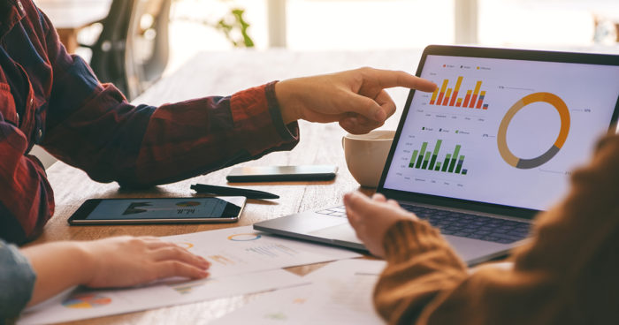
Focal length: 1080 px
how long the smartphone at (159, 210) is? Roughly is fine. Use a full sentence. The estimated length of the smartphone at (159, 210) is 16 cm.
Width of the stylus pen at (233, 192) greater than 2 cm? No
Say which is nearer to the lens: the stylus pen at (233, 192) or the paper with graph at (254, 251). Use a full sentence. Of the stylus pen at (233, 192) and the paper with graph at (254, 251), the lower depth value goes to the paper with graph.
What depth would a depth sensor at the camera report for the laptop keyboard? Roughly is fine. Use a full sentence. The z-distance from the camera to the laptop keyboard is 94 cm.
